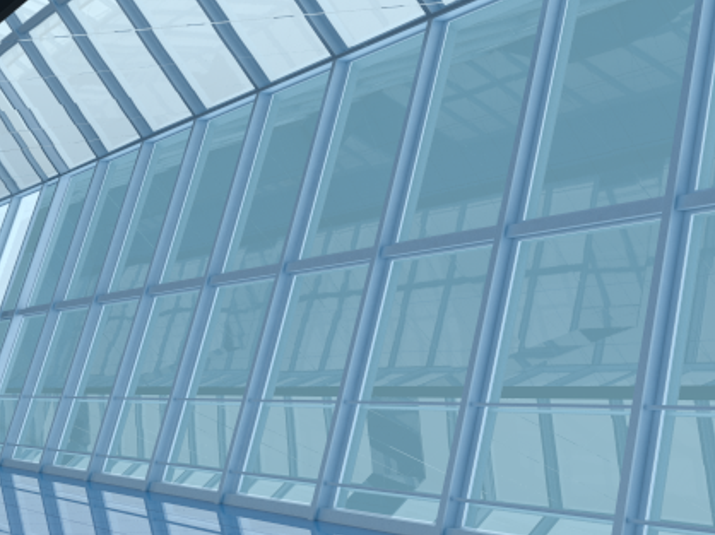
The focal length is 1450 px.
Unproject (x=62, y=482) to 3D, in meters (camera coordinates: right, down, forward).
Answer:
(-3.44, 2.41, 17.73)

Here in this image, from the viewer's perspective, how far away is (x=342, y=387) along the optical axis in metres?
13.2

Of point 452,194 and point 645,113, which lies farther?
point 645,113

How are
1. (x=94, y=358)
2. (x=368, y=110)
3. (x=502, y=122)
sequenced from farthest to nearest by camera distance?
(x=502, y=122) → (x=368, y=110) → (x=94, y=358)

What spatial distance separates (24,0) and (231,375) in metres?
26.1

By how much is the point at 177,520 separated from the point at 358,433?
2482 centimetres

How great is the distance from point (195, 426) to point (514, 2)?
736 inches

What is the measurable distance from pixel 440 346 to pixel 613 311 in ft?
24.7

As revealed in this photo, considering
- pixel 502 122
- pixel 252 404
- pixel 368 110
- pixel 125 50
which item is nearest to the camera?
pixel 125 50

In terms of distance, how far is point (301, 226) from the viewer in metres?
15.3

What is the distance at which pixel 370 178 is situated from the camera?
40.2 m

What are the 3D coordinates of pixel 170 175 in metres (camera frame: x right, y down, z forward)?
(-4.99, -2.44, 39.01)

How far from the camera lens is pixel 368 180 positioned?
40115 mm

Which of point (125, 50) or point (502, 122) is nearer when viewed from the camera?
point (125, 50)

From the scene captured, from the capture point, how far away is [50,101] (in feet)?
49.5

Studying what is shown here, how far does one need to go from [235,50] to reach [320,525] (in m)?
4.35

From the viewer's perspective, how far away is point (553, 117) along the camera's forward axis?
45.6m

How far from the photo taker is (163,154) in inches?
1560

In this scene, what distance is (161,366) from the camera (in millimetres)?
35411

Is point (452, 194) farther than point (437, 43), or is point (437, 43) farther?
point (452, 194)

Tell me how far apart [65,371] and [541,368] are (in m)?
13.6

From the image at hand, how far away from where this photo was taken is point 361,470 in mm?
37455

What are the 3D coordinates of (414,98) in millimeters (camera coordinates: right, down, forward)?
(544, -1580, 13704)
